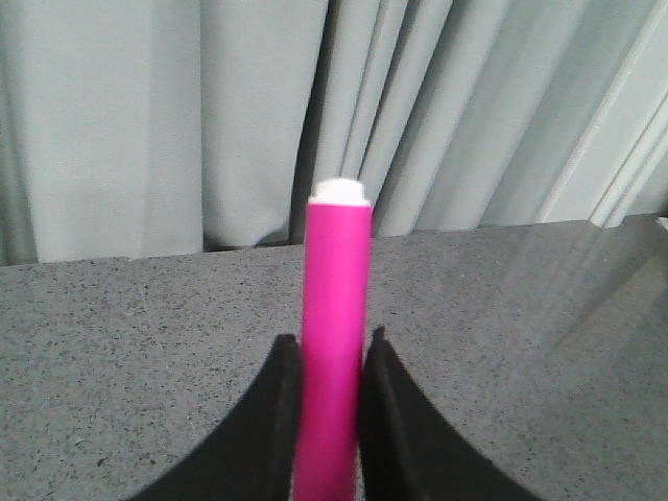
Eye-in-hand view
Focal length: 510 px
> camera to the point at <540, 427> distance pls
a. 0.176m
b. 0.387m
c. 0.119m
d. 0.261m
b
> Determine the distance from the point at <252, 424> to the point at <649, 219>.
a. 0.954m
b. 0.548m
c. 1.663m
d. 2.899m
a
> What's the camera depth reading for the point at <116, 219>?
a. 0.837m
b. 0.388m
b
> What's the distance to the point at <209, 460> from the camera position?
a. 0.068m
b. 0.106m
c. 0.166m
a
> Report the point-to-point distance between the point at <121, 348> and the point at <116, 219>.
a. 0.101m
b. 0.064m
c. 0.160m
d. 0.040m
a
> Could you check if the point at <252, 424> is closer to the camera than 0.03m?
a. Yes
b. No
b
> Work out how far the point at <609, 415> is from the point at <540, 427>.
a. 0.077m
b. 0.121m
a
